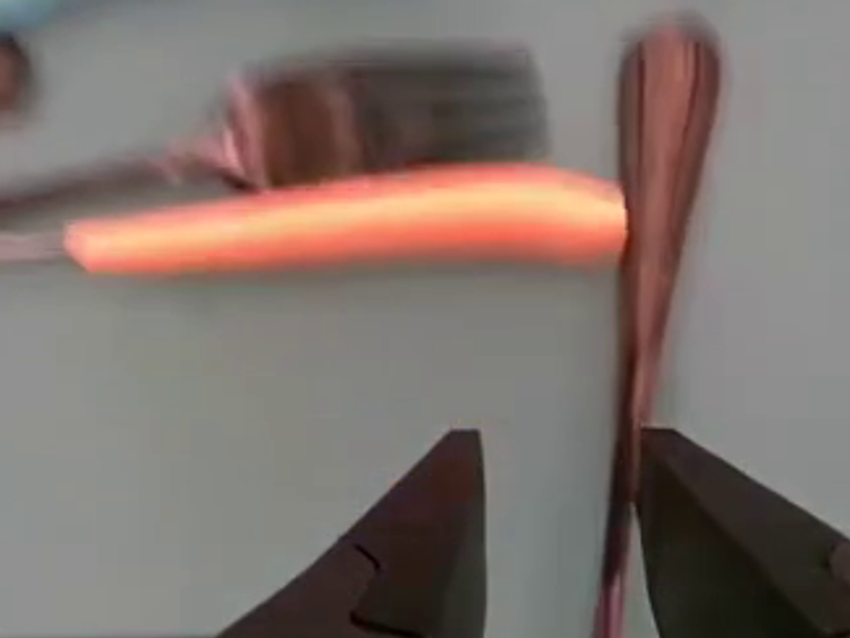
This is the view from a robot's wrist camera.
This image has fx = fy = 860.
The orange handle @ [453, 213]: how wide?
about 16mm
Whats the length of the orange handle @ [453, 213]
about 119mm
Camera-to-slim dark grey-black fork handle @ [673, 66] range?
about 176mm
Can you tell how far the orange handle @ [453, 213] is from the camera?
about 167mm
